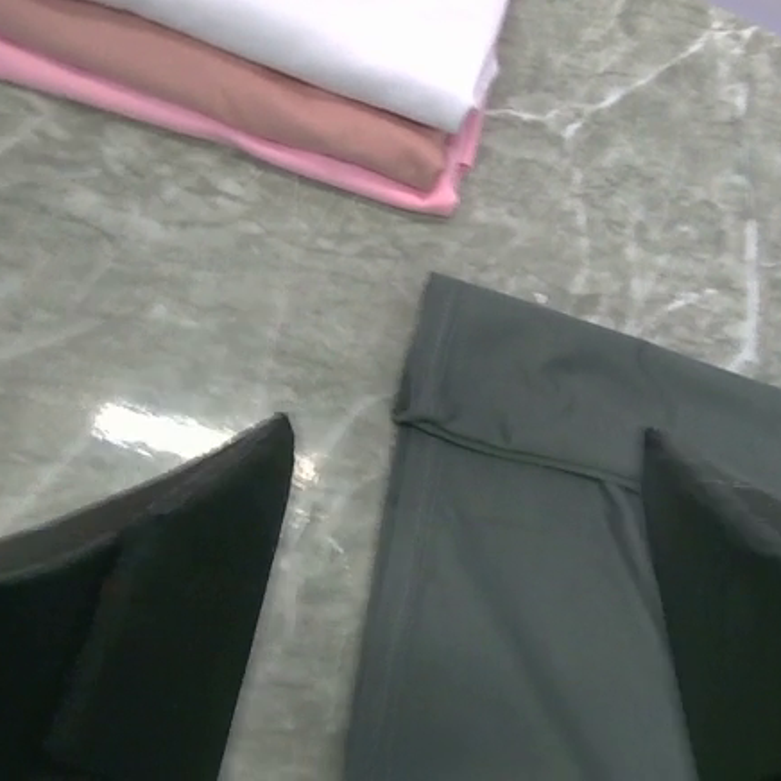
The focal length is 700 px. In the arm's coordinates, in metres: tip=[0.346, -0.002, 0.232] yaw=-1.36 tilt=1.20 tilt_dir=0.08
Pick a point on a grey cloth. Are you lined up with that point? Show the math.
Grey cloth: at (525, 647)
Spot straight below the gripper: (343, 514)
Error right in the image: about 0.097 m
Error up in the image: about -0.064 m
Image right, in the arm's axes = (cos(yaw), sin(yaw)) = (cos(-1.36), sin(-1.36)) = (0.209, -0.978)
Image up, in the arm's axes = (-sin(yaw), cos(yaw)) = (0.978, 0.209)
Move = error right * image right + error up * image up = 0.097 * (0.209, -0.978) + (-0.064) * (0.978, 0.209) = (-0.042, -0.108) m
Goal = tip + move = (0.346, -0.002) + (-0.042, -0.108) = (0.304, -0.110) m
Length of the move = sqrt((-0.042)^2 + (-0.108)^2) = 0.116 m
Lined up (within 0.02 m)? 0.116 >= 0.02, so no
